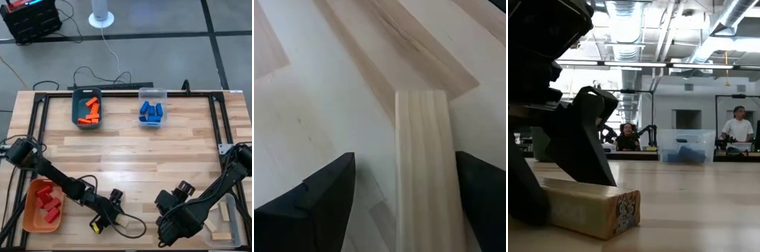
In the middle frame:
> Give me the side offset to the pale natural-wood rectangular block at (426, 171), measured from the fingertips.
0.8 centimetres to the right
